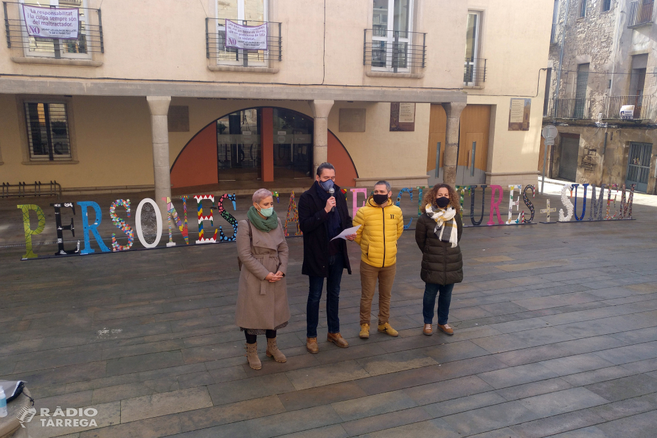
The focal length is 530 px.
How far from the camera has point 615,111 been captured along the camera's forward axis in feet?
78.1

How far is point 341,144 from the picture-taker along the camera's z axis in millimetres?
18328

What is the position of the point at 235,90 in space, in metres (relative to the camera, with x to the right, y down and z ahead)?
(-2.11, -2.92, 11.94)

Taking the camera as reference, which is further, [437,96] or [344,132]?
[344,132]

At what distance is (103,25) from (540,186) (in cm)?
1909

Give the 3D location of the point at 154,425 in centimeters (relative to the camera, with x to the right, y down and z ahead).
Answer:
(-143, 170, 433)

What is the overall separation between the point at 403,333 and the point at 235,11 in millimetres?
9074

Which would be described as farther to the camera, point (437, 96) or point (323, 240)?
point (437, 96)

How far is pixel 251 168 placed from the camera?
18.6m

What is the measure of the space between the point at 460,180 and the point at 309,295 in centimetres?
1597

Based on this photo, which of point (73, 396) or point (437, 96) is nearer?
point (73, 396)

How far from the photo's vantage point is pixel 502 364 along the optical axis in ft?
18.2

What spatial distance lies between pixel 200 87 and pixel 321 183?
7.20 meters

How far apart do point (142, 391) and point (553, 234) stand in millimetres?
10145

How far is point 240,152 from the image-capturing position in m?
18.3

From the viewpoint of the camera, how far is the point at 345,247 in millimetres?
5664

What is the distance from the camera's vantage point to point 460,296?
25.2 feet

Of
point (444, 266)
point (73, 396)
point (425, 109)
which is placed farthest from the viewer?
point (425, 109)

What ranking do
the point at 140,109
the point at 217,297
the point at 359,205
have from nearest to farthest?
1. the point at 217,297
2. the point at 359,205
3. the point at 140,109

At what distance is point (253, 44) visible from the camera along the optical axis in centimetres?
1183

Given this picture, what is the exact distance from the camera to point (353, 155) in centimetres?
1850

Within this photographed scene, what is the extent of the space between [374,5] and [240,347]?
1115 centimetres

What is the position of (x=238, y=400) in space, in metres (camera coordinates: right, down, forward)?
(-0.81, 1.63, 4.74)
